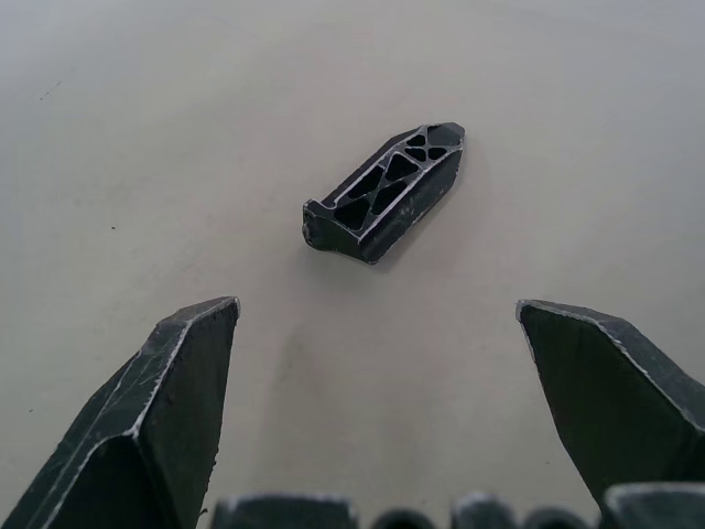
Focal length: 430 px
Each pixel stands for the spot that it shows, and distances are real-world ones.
Q1. So how far is pixel column 641, row 339 from pixel column 550, row 305?
A1. 24mm.

Q2. Nearer to camera: pixel column 396, row 214, or pixel column 641, row 339?
A2. Pixel column 641, row 339.

Q3. What's the distance to pixel column 592, row 483 from the camera position?
A3. 76mm.

